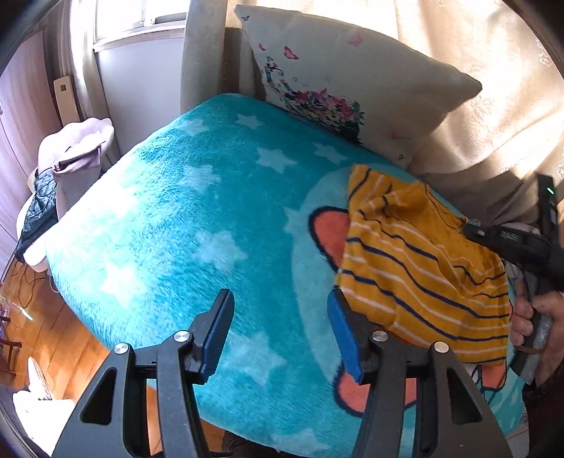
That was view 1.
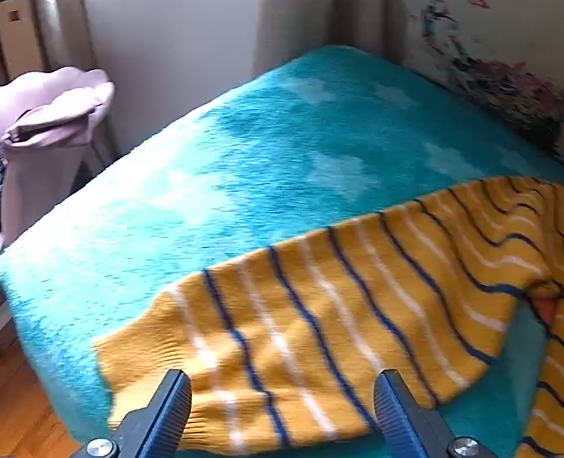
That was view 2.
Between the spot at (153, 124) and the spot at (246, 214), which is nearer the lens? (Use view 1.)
spot at (246, 214)
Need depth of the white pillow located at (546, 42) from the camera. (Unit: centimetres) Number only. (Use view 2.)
22.2
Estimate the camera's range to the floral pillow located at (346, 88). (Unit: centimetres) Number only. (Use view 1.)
24.0
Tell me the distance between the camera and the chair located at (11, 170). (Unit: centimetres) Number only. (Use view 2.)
46.0
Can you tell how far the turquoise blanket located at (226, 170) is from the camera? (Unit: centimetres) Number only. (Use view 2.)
24.9
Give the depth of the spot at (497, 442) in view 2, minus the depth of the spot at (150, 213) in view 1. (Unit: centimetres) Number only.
-7.6
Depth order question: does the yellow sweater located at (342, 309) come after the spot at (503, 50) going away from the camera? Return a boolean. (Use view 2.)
False
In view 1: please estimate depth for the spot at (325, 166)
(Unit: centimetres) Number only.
31.6
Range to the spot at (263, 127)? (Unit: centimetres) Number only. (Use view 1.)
33.8
